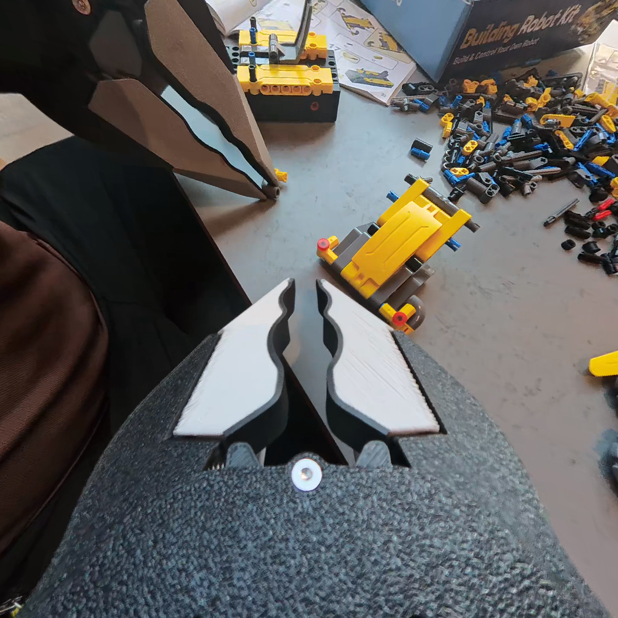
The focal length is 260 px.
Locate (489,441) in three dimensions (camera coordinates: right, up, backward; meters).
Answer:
(0.043, -0.032, -0.062)

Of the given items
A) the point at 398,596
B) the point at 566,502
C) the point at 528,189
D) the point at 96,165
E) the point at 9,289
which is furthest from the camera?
the point at 96,165

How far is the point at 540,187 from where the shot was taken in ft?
0.720

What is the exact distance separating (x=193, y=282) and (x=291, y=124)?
0.781 feet

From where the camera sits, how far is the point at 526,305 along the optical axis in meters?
0.179

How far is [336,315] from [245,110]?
13.7cm

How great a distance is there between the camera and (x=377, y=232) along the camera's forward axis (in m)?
0.155

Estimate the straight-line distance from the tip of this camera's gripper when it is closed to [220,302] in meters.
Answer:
0.262

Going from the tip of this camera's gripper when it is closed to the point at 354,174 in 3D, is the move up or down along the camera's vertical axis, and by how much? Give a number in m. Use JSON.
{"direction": "up", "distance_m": 0.096}

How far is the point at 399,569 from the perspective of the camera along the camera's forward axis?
0.040 m

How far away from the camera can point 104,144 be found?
13.1 cm

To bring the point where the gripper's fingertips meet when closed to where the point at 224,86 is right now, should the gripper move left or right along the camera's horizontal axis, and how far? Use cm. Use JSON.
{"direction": "left", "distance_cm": 4.6}

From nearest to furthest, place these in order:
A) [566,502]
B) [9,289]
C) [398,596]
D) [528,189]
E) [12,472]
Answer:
[398,596] → [566,502] → [12,472] → [9,289] → [528,189]

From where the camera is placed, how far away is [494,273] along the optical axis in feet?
0.612

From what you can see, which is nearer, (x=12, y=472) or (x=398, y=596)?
(x=398, y=596)

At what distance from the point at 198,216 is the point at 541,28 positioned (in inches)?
14.58

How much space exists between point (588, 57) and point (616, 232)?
0.258 metres

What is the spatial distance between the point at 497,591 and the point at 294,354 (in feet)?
0.410

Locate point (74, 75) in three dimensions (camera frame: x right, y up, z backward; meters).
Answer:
(-0.104, 0.104, -0.115)

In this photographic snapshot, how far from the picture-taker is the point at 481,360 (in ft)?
0.534

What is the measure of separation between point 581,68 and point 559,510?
439 millimetres

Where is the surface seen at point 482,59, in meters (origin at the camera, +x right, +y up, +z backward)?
(0.168, 0.242, -0.252)

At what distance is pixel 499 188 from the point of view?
206 millimetres

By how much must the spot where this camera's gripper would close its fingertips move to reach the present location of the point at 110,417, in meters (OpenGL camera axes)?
(-0.161, -0.102, -0.059)

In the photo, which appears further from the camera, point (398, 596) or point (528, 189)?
point (528, 189)

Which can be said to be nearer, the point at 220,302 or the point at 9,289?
the point at 9,289

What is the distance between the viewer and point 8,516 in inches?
6.44
